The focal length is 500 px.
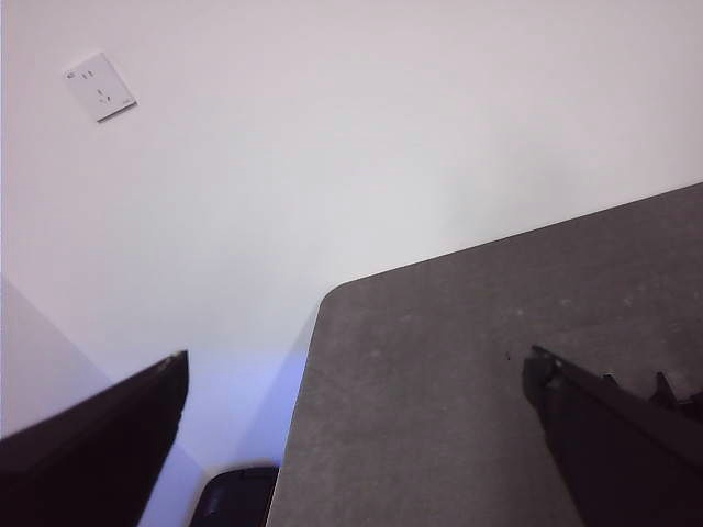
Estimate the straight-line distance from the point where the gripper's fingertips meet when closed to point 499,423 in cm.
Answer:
54.7

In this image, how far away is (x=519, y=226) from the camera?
2.868 feet

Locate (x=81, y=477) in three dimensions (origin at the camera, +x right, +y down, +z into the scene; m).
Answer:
(-0.048, 0.037, 0.086)

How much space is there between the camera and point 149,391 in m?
0.108

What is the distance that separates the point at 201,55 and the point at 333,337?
1.677 ft

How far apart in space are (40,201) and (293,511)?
654 millimetres

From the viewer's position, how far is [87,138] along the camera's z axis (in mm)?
780

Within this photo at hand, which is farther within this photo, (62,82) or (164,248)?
(164,248)

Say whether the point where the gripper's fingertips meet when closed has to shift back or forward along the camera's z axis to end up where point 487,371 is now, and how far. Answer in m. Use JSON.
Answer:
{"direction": "forward", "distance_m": 0.561}

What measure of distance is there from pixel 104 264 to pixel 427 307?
1.948ft

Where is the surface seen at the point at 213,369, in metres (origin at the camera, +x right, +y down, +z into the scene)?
(-0.320, 0.231, 1.095)

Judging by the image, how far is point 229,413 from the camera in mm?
1188

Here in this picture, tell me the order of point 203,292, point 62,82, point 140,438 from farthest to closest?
point 203,292
point 62,82
point 140,438

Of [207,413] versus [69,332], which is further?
[207,413]

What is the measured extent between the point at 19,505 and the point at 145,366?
1.109m

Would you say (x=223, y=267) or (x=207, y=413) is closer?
(x=223, y=267)

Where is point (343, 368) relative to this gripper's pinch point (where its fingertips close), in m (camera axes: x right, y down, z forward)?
(-0.028, 0.148, 0.701)

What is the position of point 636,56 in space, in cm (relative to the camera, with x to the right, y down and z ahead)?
(38.1, -28.7, 69.1)

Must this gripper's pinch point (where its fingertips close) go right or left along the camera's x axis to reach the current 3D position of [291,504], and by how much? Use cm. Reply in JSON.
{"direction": "left", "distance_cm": 8.9}

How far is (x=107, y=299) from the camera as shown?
3.190 feet

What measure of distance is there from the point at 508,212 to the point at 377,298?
0.289 m

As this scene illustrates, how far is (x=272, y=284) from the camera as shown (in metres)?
0.951

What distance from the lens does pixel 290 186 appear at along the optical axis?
0.824 metres

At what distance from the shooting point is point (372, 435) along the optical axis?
2.265 ft

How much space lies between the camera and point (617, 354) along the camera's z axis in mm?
630

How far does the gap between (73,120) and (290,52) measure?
1.160 ft

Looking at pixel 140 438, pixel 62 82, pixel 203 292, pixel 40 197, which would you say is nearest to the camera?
pixel 140 438
